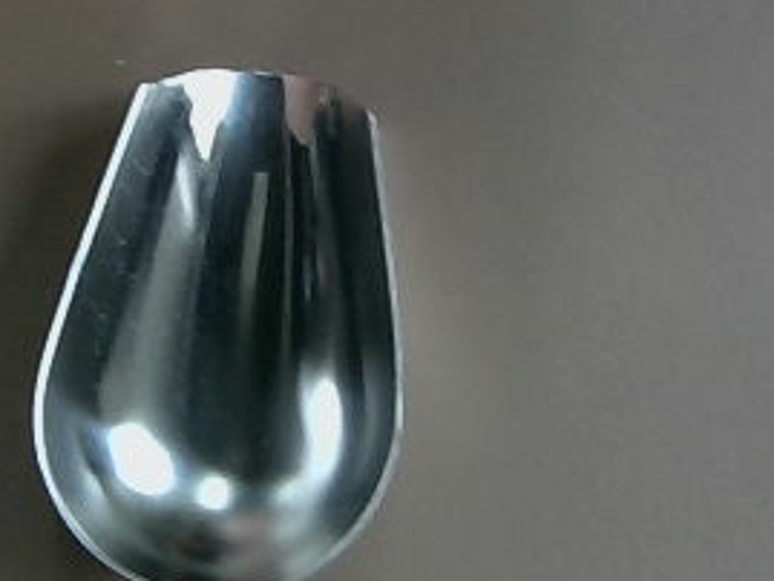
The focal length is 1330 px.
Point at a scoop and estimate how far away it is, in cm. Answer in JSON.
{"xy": [217, 392], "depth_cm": 37.8}
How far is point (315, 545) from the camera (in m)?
0.365
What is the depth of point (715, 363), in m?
0.403
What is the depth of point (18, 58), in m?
0.452
